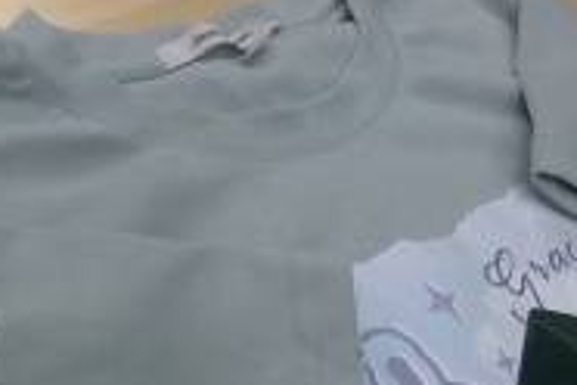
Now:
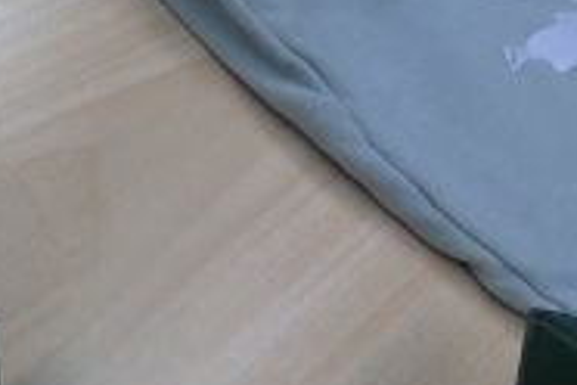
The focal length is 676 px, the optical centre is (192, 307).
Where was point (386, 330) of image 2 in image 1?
out of view
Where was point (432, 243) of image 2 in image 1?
out of view
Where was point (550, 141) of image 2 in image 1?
out of view
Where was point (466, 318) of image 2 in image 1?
out of view
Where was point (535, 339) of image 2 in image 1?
on the gripper
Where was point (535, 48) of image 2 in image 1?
out of view
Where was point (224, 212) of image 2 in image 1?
out of view
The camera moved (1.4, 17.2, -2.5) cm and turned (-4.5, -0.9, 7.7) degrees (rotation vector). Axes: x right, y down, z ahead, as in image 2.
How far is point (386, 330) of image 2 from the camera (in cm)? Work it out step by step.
Match in image 1: out of view, so can't triangulate
Depth ≈ 12.0 cm
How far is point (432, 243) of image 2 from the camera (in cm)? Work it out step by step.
Match in image 1: out of view, so can't triangulate
Depth ≈ 12.8 cm
